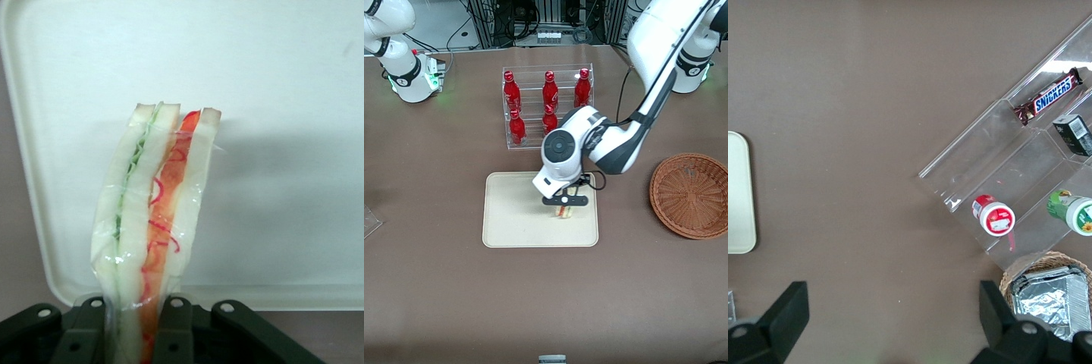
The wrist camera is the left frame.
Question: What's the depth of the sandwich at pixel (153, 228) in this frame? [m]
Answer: about 0.120 metres

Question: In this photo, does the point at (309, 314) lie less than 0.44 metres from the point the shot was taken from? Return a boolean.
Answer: true

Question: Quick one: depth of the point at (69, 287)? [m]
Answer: about 0.266 metres

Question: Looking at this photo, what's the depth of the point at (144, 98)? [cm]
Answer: about 22.1 centimetres

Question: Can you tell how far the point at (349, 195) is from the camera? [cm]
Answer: about 24.2 centimetres

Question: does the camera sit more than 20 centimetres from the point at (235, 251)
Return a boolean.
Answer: true

